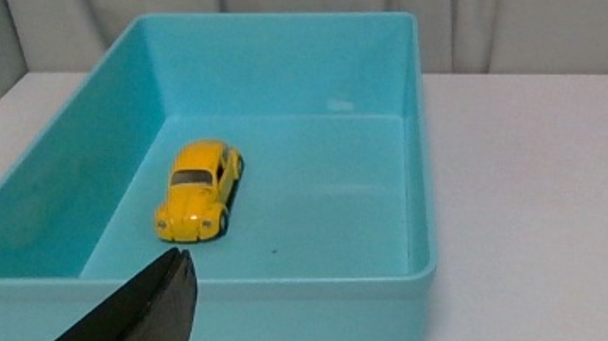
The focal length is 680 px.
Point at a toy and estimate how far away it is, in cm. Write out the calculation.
Location: (202, 187)
Endpoints: (169, 185), (230, 201)
Size in the image = sqrt((230 - 169)**2 + (201 - 185)**2) = 63 px
Real size ~ 4.3 cm
Depth = focal length * real size / size in the image = 680 * 4.3 / 63 = 46.4 cm
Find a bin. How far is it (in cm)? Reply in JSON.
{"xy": [365, 324], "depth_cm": 32.9}
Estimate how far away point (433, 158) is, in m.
0.585
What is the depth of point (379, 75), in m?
0.606
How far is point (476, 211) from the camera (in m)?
0.512
